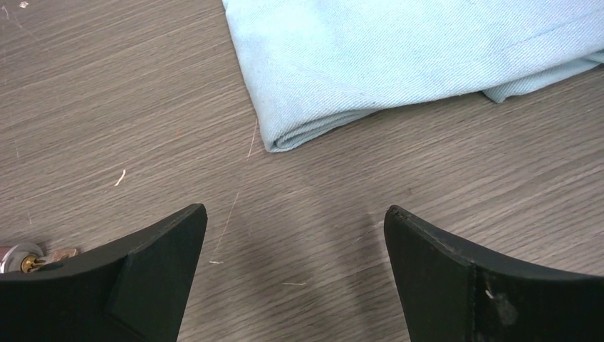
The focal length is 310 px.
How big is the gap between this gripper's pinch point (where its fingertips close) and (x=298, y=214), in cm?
3.6

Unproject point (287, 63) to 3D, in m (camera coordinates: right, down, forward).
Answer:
(-0.007, -0.069, 0.191)

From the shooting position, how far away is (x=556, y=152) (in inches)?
7.16

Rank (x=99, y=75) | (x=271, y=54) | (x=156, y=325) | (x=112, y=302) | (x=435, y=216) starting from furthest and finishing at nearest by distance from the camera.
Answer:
(x=99, y=75) → (x=271, y=54) → (x=435, y=216) → (x=156, y=325) → (x=112, y=302)

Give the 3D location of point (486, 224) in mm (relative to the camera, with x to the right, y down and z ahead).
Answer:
(106, 28, 172)

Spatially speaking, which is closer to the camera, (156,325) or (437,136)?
(156,325)

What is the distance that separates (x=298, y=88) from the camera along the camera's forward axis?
0.180 meters

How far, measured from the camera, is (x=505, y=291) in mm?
63

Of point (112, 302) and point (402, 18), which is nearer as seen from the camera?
point (112, 302)

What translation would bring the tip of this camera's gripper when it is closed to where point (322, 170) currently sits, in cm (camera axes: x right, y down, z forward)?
(1.8, -2.1, 4.3)

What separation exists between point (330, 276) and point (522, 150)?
5.44 inches

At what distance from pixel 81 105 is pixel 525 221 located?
306 mm

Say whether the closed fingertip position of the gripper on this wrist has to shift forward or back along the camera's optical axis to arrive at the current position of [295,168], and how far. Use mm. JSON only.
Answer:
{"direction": "forward", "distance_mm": 46}

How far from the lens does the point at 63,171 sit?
0.694 feet

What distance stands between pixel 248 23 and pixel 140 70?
0.092 meters

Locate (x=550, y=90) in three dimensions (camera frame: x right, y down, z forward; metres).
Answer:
(0.163, -0.055, 0.196)

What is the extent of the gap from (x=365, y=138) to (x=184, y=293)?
0.135 metres

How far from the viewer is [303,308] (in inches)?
6.57

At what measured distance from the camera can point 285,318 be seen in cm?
16.6

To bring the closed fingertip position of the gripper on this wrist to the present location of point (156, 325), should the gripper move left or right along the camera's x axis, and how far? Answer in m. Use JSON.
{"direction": "left", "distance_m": 0.043}

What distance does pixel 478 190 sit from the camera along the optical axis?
179 mm

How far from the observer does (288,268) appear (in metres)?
0.175

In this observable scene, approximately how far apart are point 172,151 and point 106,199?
5.2 cm

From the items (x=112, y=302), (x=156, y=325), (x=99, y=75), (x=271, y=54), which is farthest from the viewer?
(x=99, y=75)

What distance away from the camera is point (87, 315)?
2.67 inches

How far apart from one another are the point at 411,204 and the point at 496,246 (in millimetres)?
50
